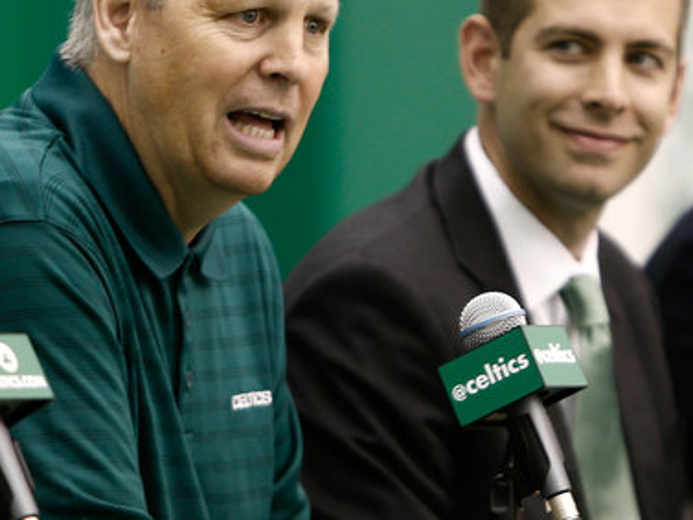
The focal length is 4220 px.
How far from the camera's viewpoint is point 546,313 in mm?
7541

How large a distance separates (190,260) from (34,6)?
4524 millimetres

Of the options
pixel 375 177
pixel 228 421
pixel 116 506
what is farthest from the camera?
pixel 375 177

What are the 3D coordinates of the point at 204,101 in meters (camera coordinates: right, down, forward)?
(-0.20, -0.22, 5.93)

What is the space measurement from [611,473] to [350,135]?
3.11m

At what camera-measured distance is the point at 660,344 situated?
26.4ft

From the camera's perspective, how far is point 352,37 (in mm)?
10509

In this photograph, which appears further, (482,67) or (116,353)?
(482,67)

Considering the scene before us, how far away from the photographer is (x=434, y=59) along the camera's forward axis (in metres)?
11.0

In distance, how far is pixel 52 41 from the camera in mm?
10619

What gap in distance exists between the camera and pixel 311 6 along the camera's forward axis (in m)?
6.07

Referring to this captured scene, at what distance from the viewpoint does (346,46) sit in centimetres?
1049

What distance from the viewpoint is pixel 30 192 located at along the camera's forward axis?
5.44 meters

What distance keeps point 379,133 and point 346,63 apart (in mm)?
259

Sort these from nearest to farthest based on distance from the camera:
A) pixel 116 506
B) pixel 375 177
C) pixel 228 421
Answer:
pixel 116 506 → pixel 228 421 → pixel 375 177

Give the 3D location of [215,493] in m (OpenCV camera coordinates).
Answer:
(-0.19, 0.34, 6.16)

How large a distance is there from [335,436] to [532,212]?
3.13ft

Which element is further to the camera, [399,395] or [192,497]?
[399,395]

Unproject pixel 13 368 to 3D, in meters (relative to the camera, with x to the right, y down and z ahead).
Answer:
(-0.33, 0.11, 4.14)

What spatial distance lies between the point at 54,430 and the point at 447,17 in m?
5.94

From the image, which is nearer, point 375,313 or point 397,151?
point 375,313

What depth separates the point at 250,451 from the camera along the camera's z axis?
6.26 meters

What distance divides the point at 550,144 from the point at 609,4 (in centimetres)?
29
